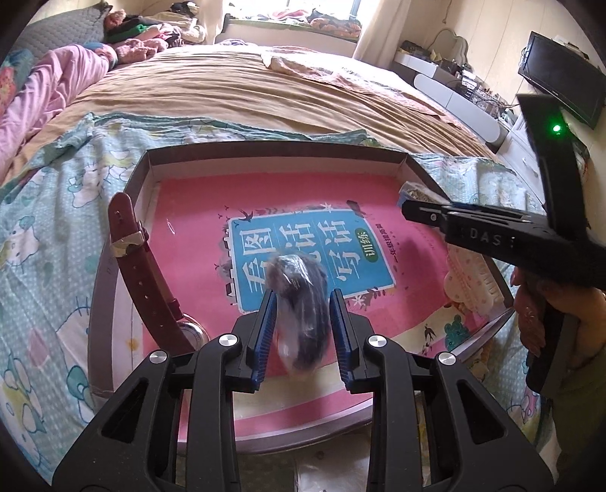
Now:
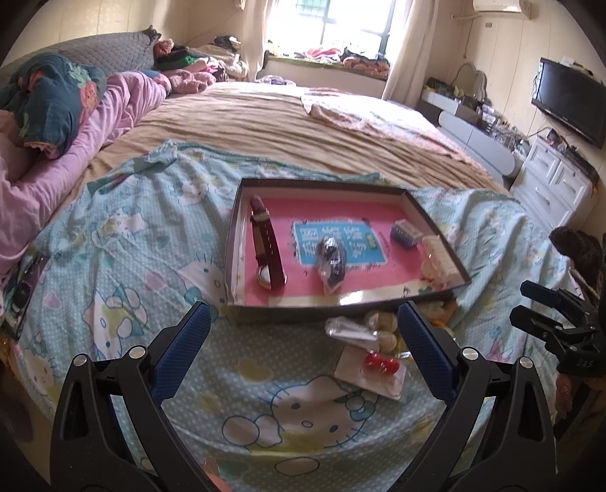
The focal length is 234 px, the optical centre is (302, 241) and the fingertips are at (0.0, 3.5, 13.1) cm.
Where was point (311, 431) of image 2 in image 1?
out of view
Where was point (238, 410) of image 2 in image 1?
out of view
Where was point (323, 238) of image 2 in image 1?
[280, 255]
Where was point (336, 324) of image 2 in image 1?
out of view
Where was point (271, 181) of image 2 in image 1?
[195, 148]
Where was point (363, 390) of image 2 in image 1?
out of view
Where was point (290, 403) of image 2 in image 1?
out of view
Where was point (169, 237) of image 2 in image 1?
[53, 265]
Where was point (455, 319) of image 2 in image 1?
[490, 364]
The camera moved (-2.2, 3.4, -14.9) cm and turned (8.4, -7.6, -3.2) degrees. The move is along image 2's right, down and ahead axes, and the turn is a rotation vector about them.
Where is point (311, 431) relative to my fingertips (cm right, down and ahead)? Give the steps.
In image 1: out of view, so can't triangulate
Depth by eye: about 14.7 cm
Right of the camera: about 0.7 cm
Down from the camera: about 15.8 cm
Offset = (right, down, depth) - fingertips = (0.7, 15.8, 14.7) - (0.0, 3.5, 13.1) = (0.7, 12.3, 1.6) cm
Between the fingers? no
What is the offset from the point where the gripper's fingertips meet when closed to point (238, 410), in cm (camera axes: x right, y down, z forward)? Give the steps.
In image 1: out of view, so can't triangulate
Depth by eye: about 15.0 cm
Right of the camera: about -5.2 cm
Down from the camera: about 13.9 cm
Offset = (right, down, depth) - fingertips = (-5.2, 13.9, 15.0) - (0.0, 3.5, 13.1) = (-5.2, 10.4, 1.9) cm
Between the fingers? no
